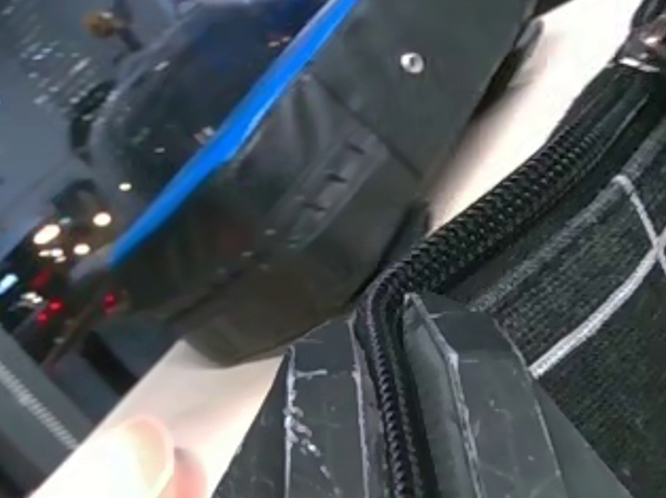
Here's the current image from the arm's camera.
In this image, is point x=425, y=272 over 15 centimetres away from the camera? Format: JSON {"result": false}
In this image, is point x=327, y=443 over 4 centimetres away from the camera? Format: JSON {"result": true}
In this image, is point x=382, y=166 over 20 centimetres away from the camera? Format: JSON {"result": true}
